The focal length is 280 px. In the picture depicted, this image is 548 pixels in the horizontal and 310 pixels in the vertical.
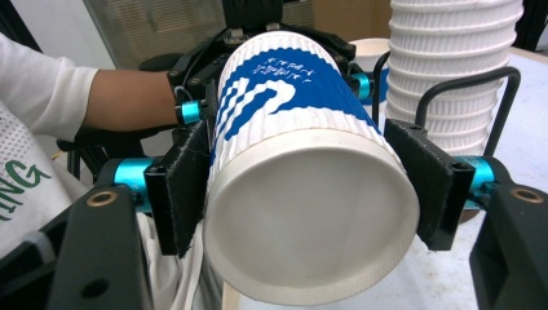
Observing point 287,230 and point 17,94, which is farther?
point 17,94

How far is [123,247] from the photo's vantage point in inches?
2.09

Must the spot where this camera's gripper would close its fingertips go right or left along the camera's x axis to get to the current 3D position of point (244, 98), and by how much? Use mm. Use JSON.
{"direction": "left", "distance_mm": 17}

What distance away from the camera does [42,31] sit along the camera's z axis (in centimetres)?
236.3

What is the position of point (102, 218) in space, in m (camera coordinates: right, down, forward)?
(-0.037, 0.014, 0.060)

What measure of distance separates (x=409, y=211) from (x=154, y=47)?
287.2cm

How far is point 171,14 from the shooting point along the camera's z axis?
240.1cm

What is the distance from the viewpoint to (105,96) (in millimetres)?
374

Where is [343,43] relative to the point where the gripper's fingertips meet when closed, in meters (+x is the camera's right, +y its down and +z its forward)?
(0.038, -0.082, 0.079)

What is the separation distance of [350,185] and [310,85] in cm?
3.1

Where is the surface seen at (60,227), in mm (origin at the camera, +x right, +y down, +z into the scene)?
(-53, 18, 68)

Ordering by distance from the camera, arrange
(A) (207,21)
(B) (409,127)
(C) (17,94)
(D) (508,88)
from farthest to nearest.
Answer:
(A) (207,21) → (C) (17,94) → (D) (508,88) → (B) (409,127)

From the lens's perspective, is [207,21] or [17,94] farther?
[207,21]

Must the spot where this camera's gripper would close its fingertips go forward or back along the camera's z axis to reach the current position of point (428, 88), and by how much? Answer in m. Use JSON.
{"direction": "forward", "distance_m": 0.079}

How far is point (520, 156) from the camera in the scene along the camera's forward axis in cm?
29.0

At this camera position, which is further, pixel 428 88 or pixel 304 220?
pixel 428 88

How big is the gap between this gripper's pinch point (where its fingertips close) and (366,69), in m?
0.30

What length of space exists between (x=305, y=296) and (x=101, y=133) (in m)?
0.44

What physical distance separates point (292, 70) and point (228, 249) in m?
0.06

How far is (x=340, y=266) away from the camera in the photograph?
85mm

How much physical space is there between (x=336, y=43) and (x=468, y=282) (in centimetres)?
19.0

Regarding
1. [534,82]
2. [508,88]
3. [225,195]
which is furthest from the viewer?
[534,82]

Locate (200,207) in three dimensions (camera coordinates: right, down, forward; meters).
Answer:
(-0.024, 0.018, 0.094)

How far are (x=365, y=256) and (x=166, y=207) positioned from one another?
0.195 ft

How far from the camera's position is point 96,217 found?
0.197ft

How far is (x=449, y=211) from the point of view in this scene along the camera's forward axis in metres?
0.08

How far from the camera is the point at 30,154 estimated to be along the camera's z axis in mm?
275
